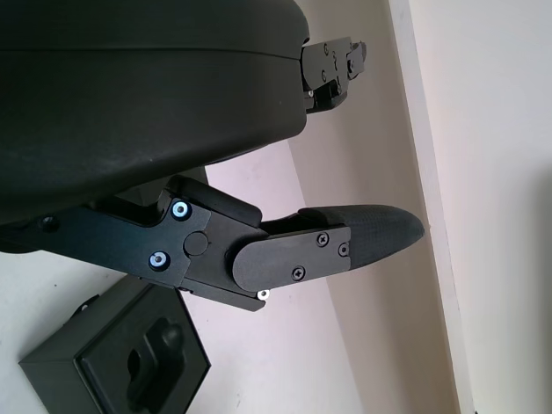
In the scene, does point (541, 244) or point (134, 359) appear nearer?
point (134, 359)

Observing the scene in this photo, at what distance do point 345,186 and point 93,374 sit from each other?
17.39 inches

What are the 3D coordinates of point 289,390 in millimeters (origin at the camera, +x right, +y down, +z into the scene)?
(18, 238, 447)

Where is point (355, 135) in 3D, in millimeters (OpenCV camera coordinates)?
(114, -102, 494)

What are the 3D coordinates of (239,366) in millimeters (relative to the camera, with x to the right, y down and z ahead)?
(-37, 162, 350)

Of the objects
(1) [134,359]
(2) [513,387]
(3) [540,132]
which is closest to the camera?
(1) [134,359]

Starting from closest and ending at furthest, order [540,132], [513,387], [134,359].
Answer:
[134,359] < [540,132] < [513,387]

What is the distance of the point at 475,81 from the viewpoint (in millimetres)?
441

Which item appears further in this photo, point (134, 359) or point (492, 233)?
point (492, 233)

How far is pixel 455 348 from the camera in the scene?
1.972ft

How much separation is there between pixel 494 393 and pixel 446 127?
527mm

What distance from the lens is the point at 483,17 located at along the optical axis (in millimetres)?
411

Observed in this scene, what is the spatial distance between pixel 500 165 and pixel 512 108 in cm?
7.8

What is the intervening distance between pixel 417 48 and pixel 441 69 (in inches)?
1.62

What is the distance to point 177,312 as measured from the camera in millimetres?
196

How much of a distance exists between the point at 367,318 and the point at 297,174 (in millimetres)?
313

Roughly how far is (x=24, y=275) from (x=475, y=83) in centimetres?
50.8

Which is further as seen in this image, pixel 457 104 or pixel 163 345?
pixel 457 104

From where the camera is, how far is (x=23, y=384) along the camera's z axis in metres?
0.148

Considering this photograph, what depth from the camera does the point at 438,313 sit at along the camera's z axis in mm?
594

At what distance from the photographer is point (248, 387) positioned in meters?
0.363

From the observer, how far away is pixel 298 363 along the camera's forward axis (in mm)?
483

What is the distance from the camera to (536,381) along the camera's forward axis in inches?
24.34
